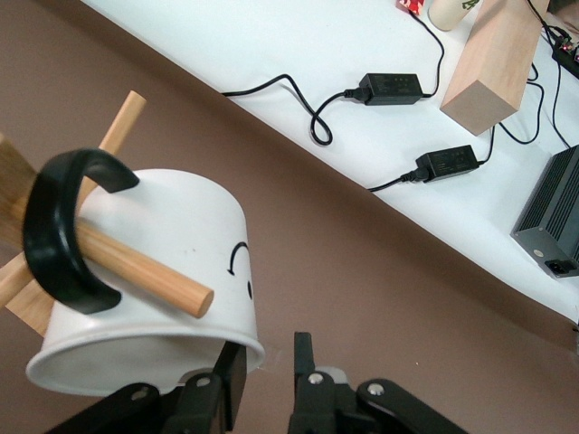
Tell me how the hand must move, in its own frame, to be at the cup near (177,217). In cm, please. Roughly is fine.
Left: 4 cm / up: 6 cm / back: 1 cm
